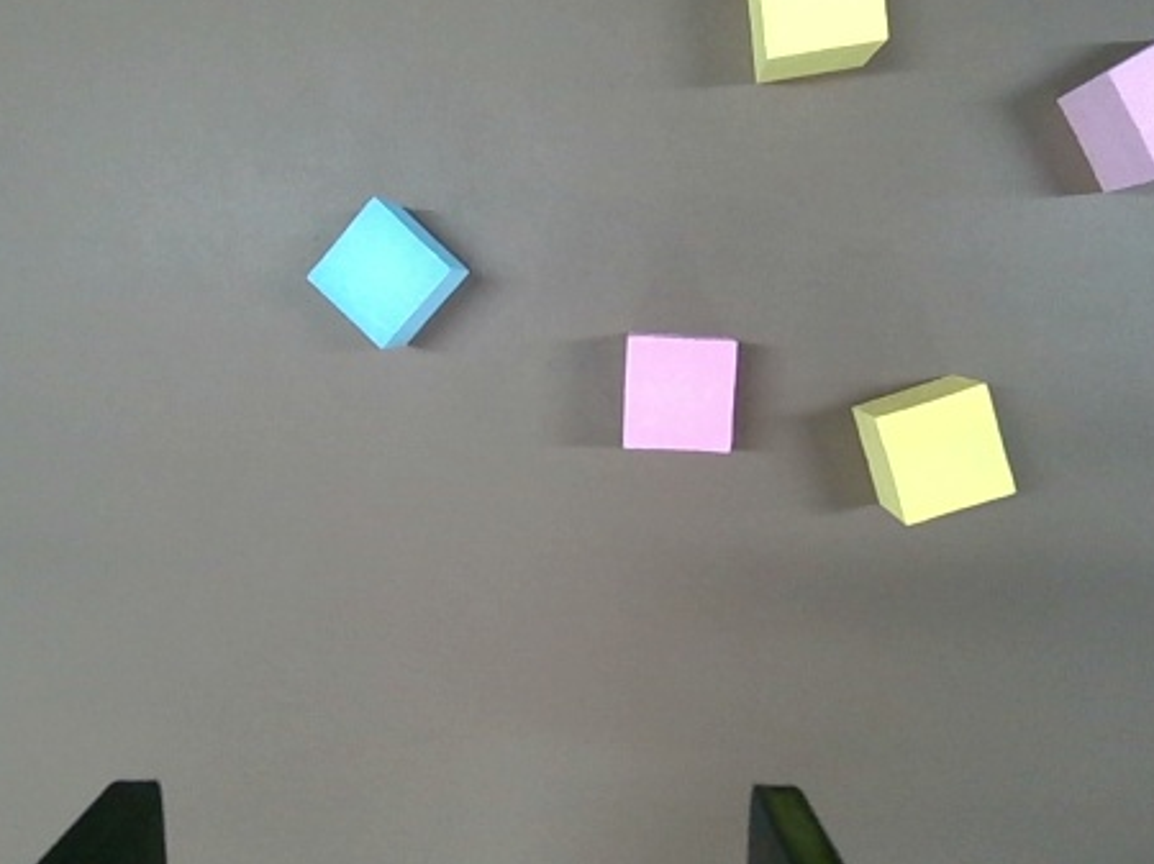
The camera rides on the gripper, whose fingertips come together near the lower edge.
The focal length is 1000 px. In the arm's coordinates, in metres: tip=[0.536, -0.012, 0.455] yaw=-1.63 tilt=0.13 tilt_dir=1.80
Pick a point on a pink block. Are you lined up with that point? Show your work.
Pink block: at (678, 378)
Going straight down, the gripper lands at: (596, 473)
Offset right in the image ≈ 0.048 m
Offset up in the image ≈ 0.061 m
Image right, in the arm's axes = (cos(yaw), sin(yaw)) = (cos(-1.63), sin(-1.63)) = (-0.059, -0.998)
Image up, in the arm's axes = (-sin(yaw), cos(yaw)) = (0.998, -0.059)
Move = offset right × image right + offset up × image up = 0.048 × (-0.059, -0.998) + 0.061 × (0.998, -0.059) = (0.058, -0.052) m
New position = tip + move = (0.536, -0.012) + (0.058, -0.052) = (0.594, -0.064) m
Length of the move = √(0.058² + (-0.052)²) = 0.078 m
Lined up (within 0.02 m)? 0.078 ≥ 0.02, so no
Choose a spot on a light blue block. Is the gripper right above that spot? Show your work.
Light blue block: at (388, 275)
Going straight down, the gripper lands at: (596, 473)
Offset right in the image ≈ -0.111 m
Offset up in the image ≈ 0.121 m
Image right, in the arm's axes = (cos(yaw), sin(yaw)) = (cos(-1.63), sin(-1.63)) = (-0.059, -0.998)
Image up, in the arm's axes = (-sin(yaw), cos(yaw)) = (0.998, -0.059)
Move = offset right × image right + offset up × image up = -0.111 × (-0.059, -0.998) + 0.121 × (0.998, -0.059) = (0.127, 0.104) m
New position = tip + move = (0.536, -0.012) + (0.127, 0.104) = (0.663, 0.092) m
Length of the move = √(0.127² + 0.104²) = 0.164 m
Lined up (within 0.02 m)? 0.164 ≥ 0.02, so no
